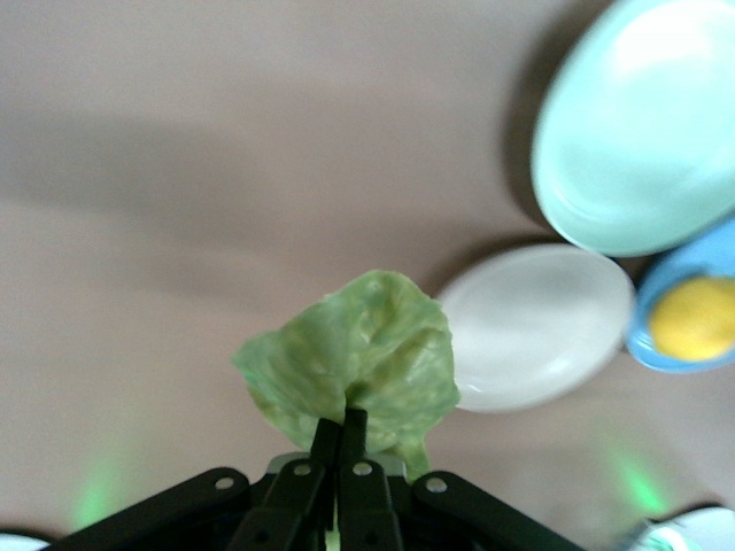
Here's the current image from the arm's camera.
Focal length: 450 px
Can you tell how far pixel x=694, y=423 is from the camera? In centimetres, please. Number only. 57.9
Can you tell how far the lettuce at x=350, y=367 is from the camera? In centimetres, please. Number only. 14.5
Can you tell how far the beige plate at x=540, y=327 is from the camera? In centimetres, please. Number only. 40.9
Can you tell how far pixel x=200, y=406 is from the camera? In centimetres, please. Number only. 43.0
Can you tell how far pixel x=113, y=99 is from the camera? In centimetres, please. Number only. 25.8
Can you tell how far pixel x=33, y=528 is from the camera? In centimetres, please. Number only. 51.5
